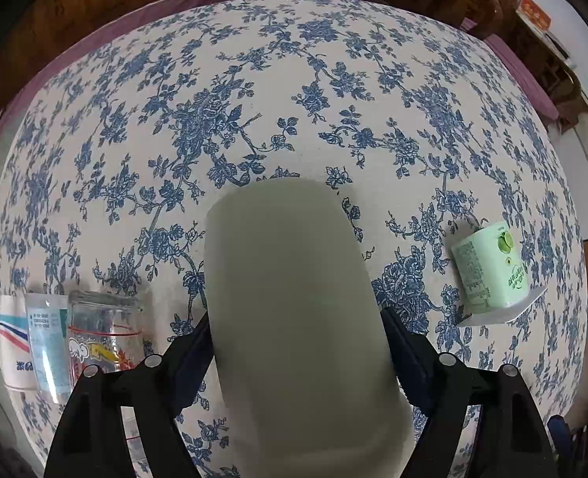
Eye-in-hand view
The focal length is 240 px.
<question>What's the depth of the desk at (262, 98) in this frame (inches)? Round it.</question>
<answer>Somewhere near 7 in.</answer>
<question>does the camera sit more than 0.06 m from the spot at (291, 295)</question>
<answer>yes</answer>
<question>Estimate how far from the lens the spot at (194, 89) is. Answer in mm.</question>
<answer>183 mm.</answer>
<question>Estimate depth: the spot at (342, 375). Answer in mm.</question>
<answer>74 mm.</answer>
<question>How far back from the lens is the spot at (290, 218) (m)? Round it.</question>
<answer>It's roughly 0.11 m from the lens.</answer>
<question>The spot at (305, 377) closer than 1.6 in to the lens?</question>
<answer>no</answer>
